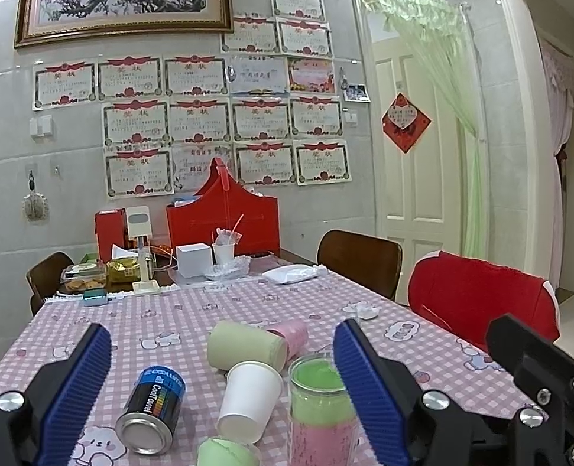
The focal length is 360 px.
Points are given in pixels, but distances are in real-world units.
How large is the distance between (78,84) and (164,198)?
60.9 cm

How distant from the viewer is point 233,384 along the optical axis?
40.3cm

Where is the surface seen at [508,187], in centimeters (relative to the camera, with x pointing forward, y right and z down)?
(203.9, 145.2, -28.3)

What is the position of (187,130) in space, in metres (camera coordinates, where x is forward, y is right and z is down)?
(1.416, -0.401, -0.425)

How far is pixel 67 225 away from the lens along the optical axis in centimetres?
127.6

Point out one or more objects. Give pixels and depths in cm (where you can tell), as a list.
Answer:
- tall clear cup [321,424]
- red chair [480,300]: 76.5 cm
- pink cup [291,334]: 56.1 cm
- pale green cup [246,346]: 50.2 cm
- white paper cup [248,403]: 37.2 cm
- red holder [226,221]

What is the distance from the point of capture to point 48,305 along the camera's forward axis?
0.782 meters

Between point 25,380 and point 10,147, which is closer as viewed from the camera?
point 25,380

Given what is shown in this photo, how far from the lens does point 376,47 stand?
2.425 metres

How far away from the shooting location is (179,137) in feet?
4.620

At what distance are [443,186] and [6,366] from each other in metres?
2.513

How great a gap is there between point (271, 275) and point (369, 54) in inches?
52.28

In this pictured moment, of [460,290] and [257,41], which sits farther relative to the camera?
[257,41]

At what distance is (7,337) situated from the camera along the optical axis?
1211 mm

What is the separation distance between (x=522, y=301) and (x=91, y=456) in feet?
2.662

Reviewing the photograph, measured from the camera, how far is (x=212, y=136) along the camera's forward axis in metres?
1.460

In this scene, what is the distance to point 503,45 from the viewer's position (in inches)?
71.09

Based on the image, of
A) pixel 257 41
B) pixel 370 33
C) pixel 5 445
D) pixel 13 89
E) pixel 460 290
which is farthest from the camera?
pixel 370 33
